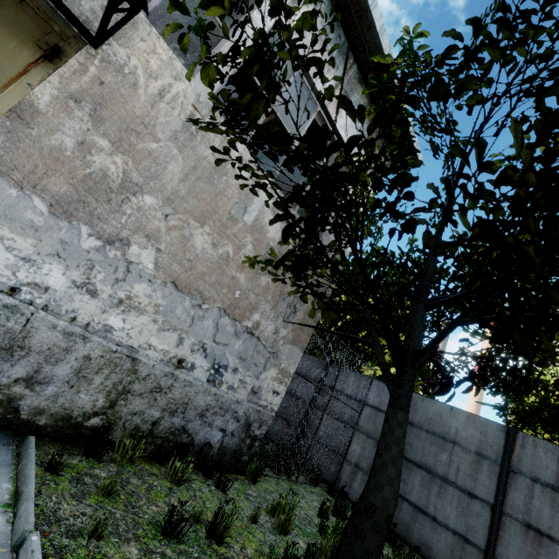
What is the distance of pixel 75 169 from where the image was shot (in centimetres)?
354

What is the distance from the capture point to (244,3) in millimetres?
2303

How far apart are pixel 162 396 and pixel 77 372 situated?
1.33m

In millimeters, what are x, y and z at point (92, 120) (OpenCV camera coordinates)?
(-2422, -2049, 3613)

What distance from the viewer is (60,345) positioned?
11.8 ft

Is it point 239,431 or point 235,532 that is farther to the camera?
point 239,431

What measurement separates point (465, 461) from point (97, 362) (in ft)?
29.4

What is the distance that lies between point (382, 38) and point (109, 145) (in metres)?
6.95

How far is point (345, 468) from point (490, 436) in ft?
14.0

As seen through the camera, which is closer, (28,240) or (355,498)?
(28,240)

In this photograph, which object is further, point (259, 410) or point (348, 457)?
point (348, 457)

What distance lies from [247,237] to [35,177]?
3147 millimetres

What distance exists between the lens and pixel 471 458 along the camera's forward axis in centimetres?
730

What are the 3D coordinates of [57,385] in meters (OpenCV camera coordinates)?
(-2.87, 1.37, 3.61)

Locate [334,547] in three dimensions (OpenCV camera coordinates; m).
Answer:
(0.89, 4.38, 4.57)

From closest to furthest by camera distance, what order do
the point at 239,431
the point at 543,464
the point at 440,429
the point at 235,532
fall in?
the point at 235,532
the point at 239,431
the point at 543,464
the point at 440,429

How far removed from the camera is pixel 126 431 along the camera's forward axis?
167 inches

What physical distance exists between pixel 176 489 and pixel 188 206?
14.0 feet

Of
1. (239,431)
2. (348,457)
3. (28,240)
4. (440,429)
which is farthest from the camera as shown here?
(348,457)

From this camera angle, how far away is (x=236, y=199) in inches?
205

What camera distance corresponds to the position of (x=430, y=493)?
293 inches

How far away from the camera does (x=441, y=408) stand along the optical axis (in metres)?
8.25

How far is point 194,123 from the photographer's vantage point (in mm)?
3059
